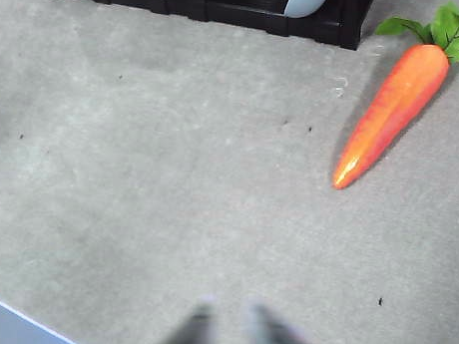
axial distance tip to the carrot ... 0.27 m.
lateral move to align with the carrot ... 0.15 m right.
